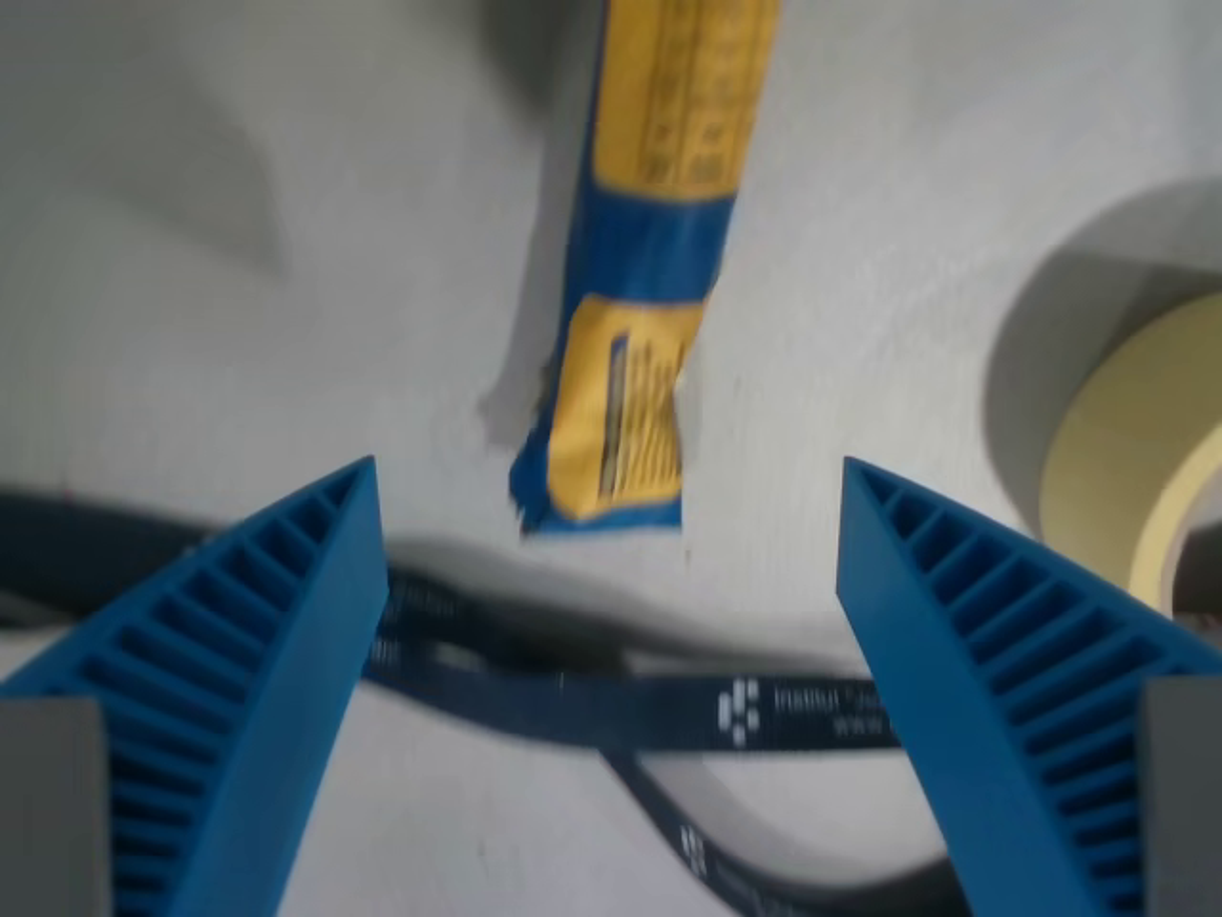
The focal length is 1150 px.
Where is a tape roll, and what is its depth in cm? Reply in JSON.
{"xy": [1138, 488], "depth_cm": 24.0}
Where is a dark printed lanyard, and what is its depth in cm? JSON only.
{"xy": [650, 705], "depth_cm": 28.6}
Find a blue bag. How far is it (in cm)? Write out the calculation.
Pixel: (640, 287)
Endpoints: (568, 251), (713, 279)
Size in the image = sqrt((713 - 568)^2 + (279 - 251)^2) = 148 px
True size: about 3.0 cm
Depth = focal length * true size / size in the image = 1150 * 3.0 / 148 = 23.3 cm
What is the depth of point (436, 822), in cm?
31.6
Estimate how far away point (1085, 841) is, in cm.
9.7
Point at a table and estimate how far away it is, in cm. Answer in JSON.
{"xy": [249, 230], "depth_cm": 25.5}
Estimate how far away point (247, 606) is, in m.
0.117
